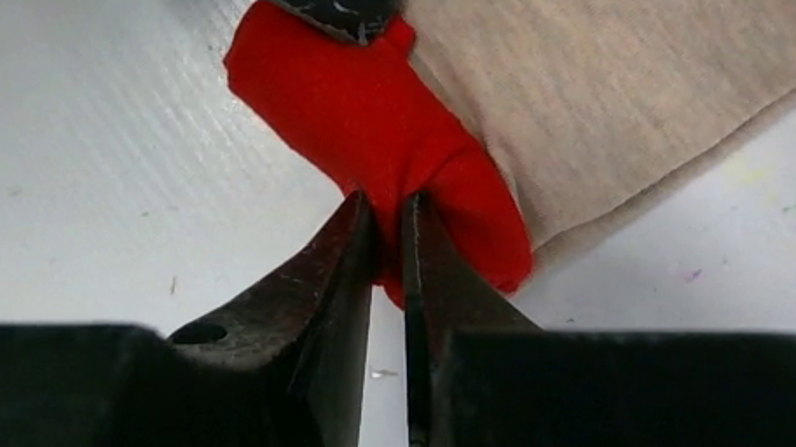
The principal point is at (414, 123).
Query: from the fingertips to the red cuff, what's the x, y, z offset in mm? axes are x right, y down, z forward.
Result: [-8, -22, -8]
